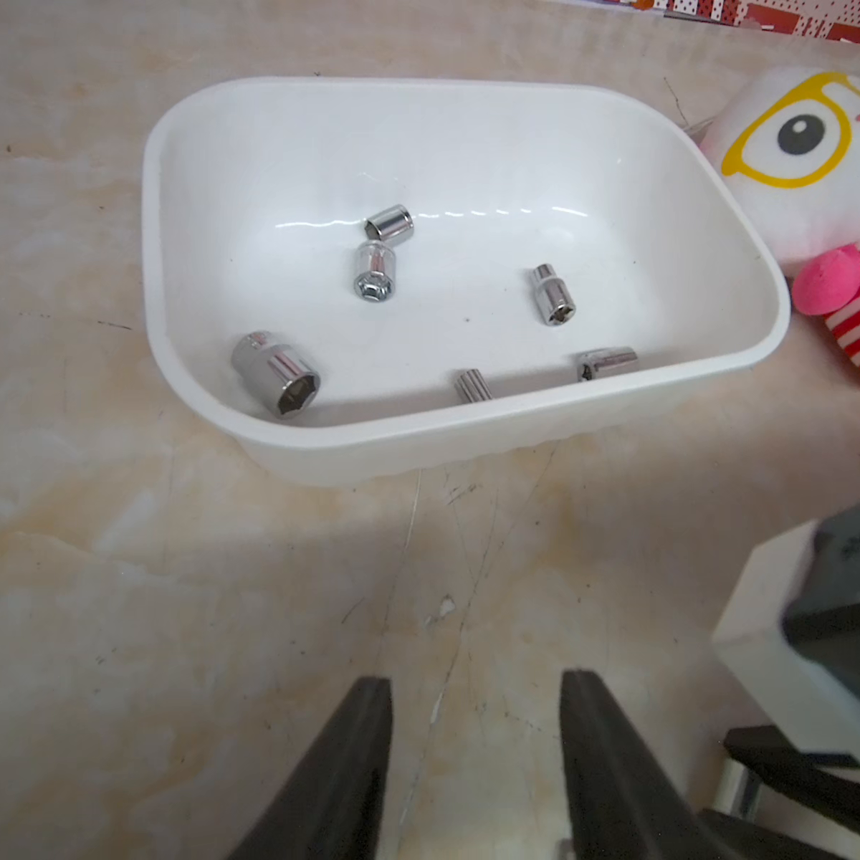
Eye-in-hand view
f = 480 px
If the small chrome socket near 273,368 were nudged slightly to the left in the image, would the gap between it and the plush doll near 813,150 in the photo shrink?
no
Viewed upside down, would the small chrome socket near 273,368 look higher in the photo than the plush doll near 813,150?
yes
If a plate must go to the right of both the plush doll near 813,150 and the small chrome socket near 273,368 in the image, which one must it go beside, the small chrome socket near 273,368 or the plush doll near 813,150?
the plush doll
